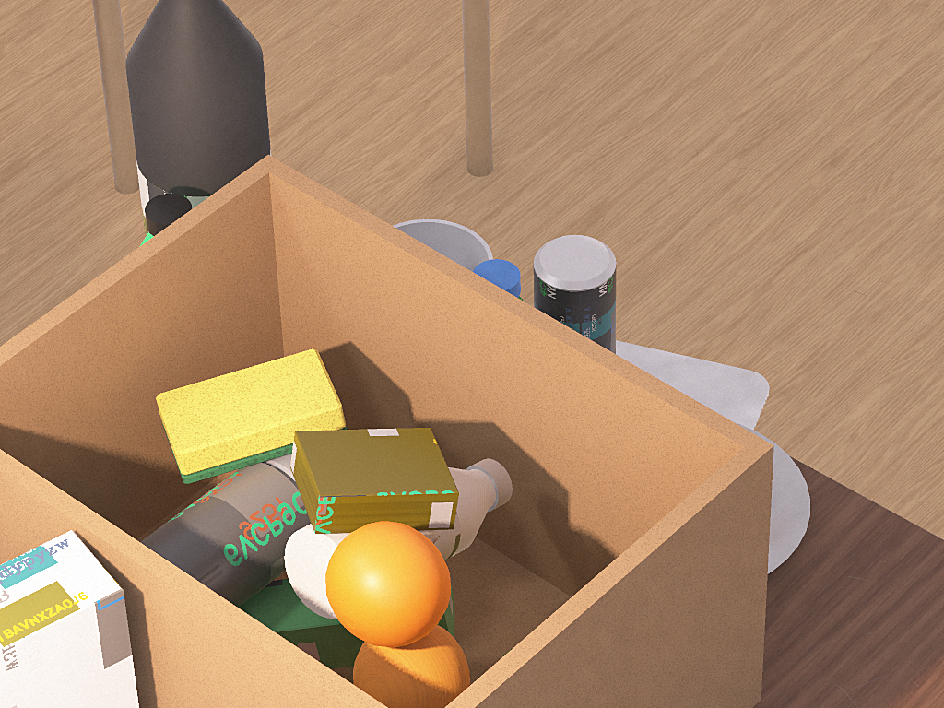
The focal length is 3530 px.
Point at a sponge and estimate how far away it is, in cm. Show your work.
Pixel: (248, 415)
Endpoints: (168, 440), (335, 391)
Span in pixels = sqrt((335 - 168)**2 + (440 - 391)**2) = 174 px
Physical span ~ 10.5 cm
Distance from the camera = focal length * physical span / span in pixels = 3530 * 10.5 / 174 = 213.0 cm
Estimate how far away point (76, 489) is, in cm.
219.3
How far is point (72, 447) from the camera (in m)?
2.168
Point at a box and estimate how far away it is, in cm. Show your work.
Pixel: (373, 478)
Endpoints: (295, 482), (452, 477)
Span in pixels = sqrt((452 - 295)**2 + (482 - 477)**2) = 157 px
Physical span ~ 9.2 cm
Distance from the camera = focal length * physical span / span in pixels = 3530 * 9.2 / 157 = 206.9 cm
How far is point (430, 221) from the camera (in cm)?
231.9
